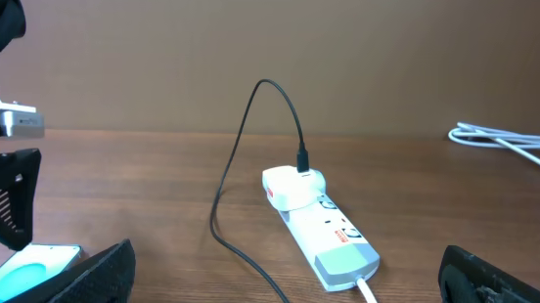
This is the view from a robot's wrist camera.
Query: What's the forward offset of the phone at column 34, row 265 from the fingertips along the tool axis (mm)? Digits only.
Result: 161
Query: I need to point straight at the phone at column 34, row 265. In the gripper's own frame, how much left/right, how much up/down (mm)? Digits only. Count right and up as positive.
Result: [-253, -170]
